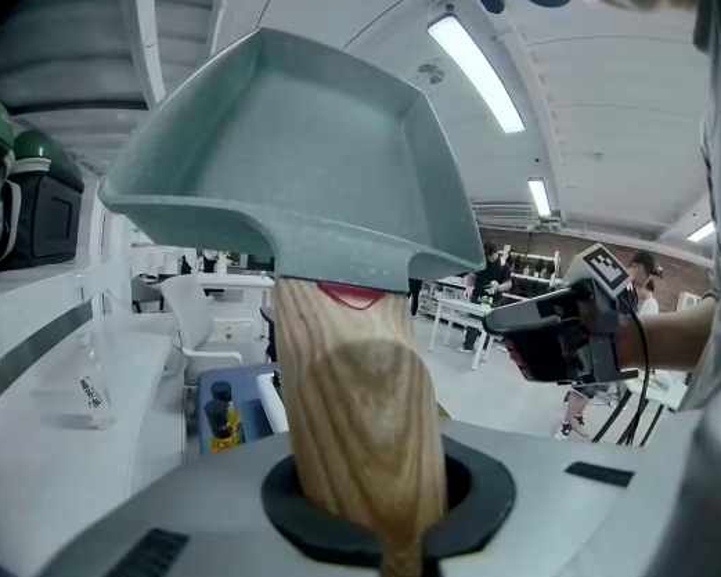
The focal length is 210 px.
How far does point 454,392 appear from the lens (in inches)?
72.08

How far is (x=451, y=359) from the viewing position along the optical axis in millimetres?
2610

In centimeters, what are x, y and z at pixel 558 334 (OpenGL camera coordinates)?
(22.2, -4.8, -17.4)

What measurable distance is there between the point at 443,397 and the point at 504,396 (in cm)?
73.6

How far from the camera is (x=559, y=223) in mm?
2908

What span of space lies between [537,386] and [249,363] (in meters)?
3.016

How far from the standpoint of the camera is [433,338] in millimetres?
2788

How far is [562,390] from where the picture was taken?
174.6 cm

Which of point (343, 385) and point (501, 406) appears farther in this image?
point (501, 406)

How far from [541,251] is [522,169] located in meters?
1.911

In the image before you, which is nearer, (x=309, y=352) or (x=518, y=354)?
(x=309, y=352)

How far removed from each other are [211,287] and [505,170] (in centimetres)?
400.8

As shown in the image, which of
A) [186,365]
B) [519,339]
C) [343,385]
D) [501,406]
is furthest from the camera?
[501,406]

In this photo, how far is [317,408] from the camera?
0.157ft

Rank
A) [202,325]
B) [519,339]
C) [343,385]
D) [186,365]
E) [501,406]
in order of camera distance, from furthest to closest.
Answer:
[501,406] → [202,325] → [186,365] → [519,339] → [343,385]

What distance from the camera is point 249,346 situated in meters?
1.292

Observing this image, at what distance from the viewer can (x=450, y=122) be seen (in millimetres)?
1989

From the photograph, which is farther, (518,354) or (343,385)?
(518,354)

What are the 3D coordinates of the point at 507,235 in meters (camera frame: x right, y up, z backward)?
(3.163, 1.195, -3.894)

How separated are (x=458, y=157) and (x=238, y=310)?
424.7 cm

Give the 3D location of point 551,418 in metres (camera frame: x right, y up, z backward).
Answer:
(1.817, -1.229, -1.314)

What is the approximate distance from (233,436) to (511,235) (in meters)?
5.142

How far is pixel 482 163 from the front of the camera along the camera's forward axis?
8.513ft
